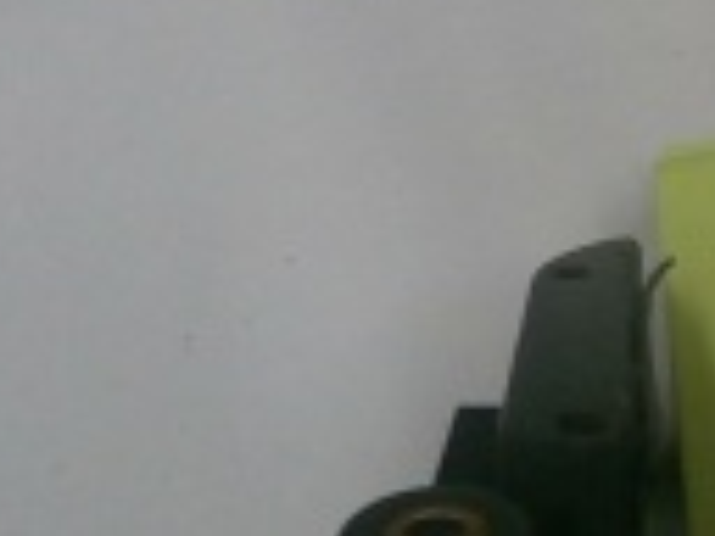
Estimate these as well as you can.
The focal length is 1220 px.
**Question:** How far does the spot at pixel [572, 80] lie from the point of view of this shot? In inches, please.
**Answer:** About 5 in.

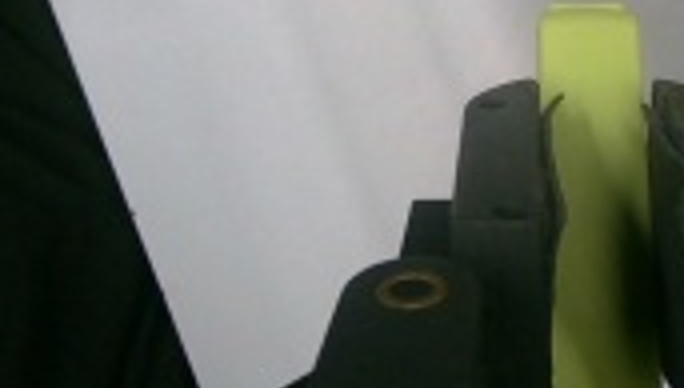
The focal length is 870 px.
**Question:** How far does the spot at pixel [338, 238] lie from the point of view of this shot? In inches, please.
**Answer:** About 15 in.

